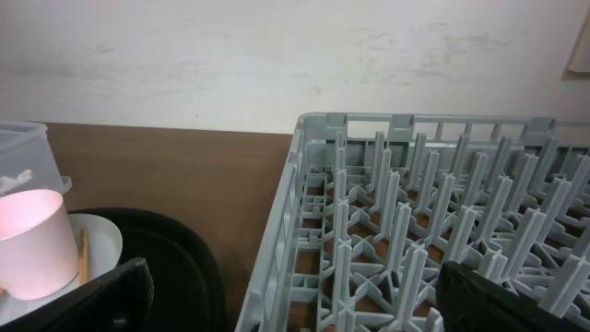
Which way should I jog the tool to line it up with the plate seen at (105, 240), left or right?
left
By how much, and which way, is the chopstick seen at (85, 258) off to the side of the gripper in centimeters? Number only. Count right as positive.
-21.9
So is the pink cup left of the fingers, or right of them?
left
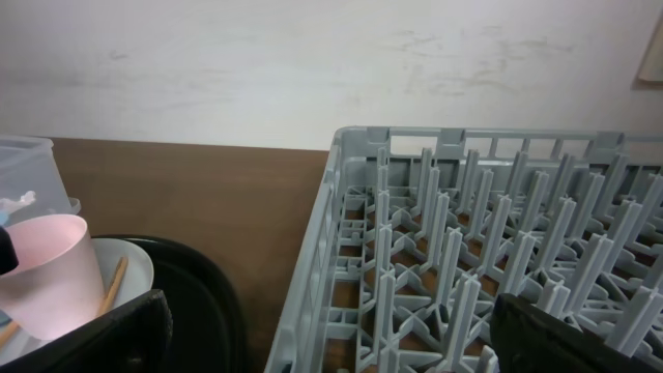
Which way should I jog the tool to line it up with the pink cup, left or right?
left
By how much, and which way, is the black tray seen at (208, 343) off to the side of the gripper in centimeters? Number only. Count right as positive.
-10.1
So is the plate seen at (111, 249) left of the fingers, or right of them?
left
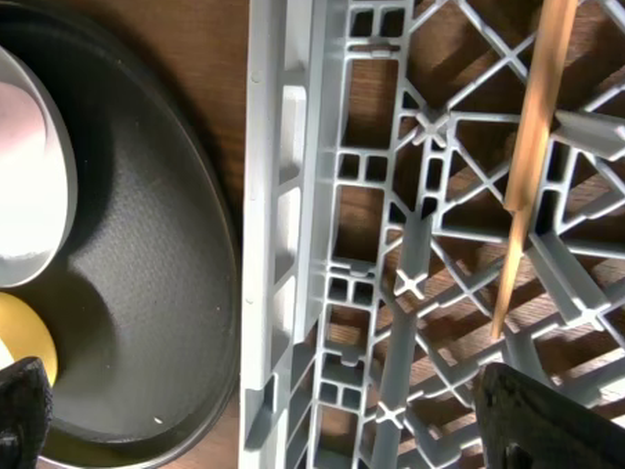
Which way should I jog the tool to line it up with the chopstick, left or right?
right
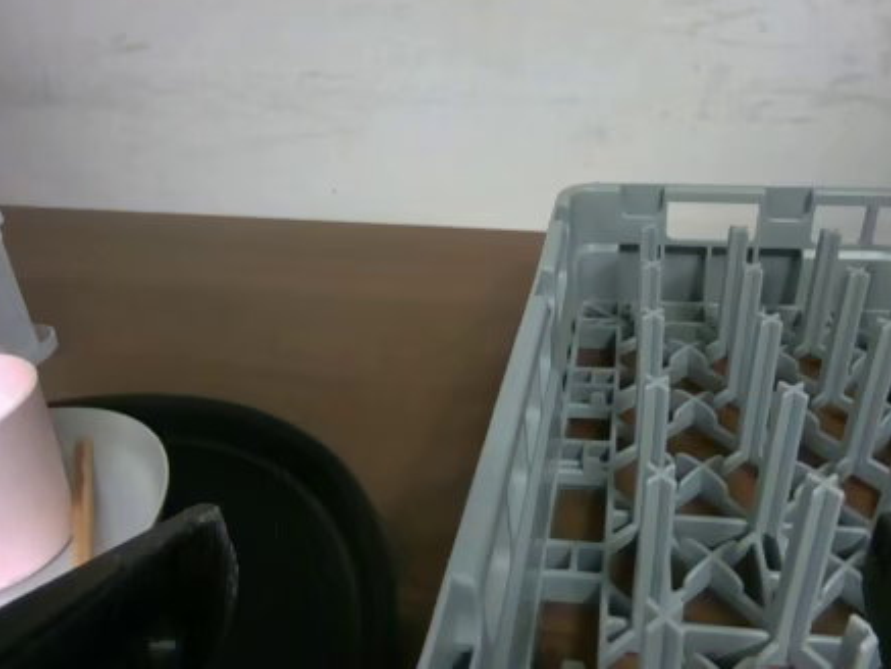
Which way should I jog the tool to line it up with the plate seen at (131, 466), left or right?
left
